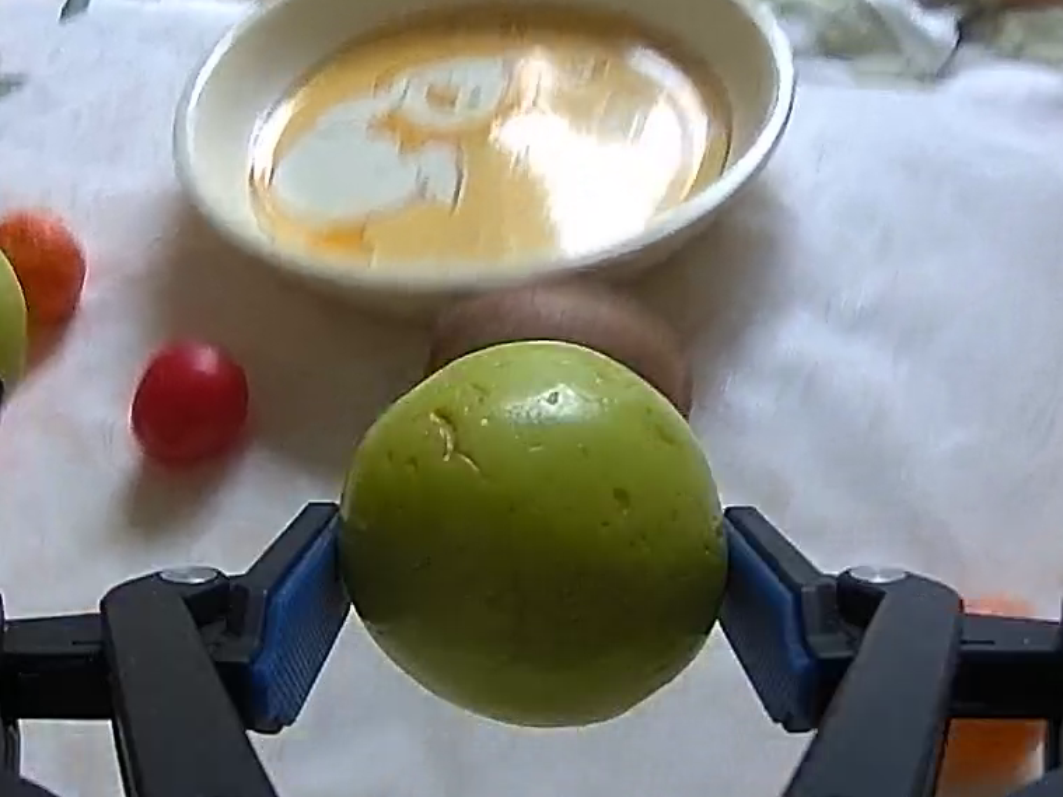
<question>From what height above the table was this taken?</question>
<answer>Approx. 21.1 centimeters</answer>
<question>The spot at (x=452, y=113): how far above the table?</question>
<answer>Approx. 0.0 centimeters</answer>
